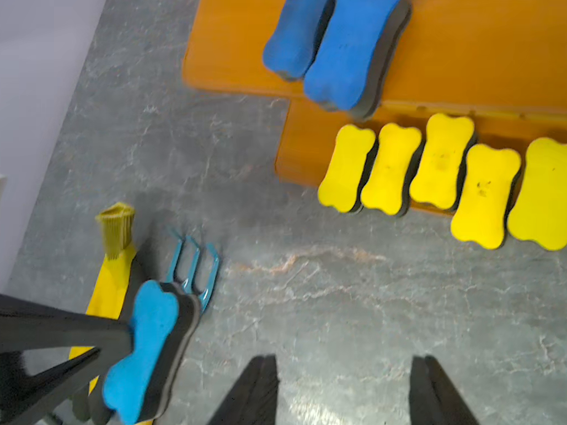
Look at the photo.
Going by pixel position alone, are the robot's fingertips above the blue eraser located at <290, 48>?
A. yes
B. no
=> B. no
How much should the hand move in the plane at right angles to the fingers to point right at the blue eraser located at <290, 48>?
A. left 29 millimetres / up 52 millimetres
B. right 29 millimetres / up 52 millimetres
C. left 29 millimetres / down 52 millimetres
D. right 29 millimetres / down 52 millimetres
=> A. left 29 millimetres / up 52 millimetres
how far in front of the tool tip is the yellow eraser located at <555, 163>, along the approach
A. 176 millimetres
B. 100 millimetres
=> A. 176 millimetres
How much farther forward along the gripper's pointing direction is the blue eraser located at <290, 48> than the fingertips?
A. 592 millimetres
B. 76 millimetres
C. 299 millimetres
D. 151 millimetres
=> D. 151 millimetres
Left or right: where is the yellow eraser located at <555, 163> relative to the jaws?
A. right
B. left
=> A. right
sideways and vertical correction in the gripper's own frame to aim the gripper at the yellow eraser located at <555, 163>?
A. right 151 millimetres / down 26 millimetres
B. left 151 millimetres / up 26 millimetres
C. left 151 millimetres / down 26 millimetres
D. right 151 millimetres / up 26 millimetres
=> A. right 151 millimetres / down 26 millimetres
